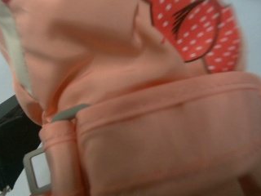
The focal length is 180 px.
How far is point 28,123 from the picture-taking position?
0.233 ft

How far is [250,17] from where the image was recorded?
148mm

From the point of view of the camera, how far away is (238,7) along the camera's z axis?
0.148 meters

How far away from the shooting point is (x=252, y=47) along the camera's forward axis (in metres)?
0.143

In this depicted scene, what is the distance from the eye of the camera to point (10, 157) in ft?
0.205

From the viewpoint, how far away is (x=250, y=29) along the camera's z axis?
146 mm

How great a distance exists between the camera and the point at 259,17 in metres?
0.148
